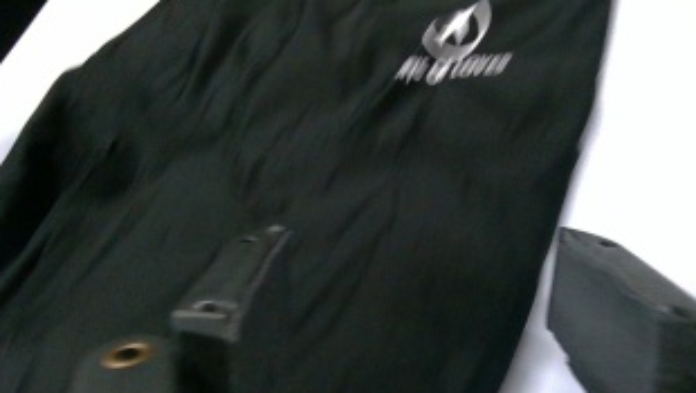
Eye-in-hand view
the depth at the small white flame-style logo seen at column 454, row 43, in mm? It's 211mm away.
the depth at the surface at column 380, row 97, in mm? It's 216mm away.
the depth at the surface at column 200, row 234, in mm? It's 222mm away.
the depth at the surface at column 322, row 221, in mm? It's 193mm away.
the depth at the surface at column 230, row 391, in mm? It's 66mm away.
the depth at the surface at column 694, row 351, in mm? It's 63mm away.
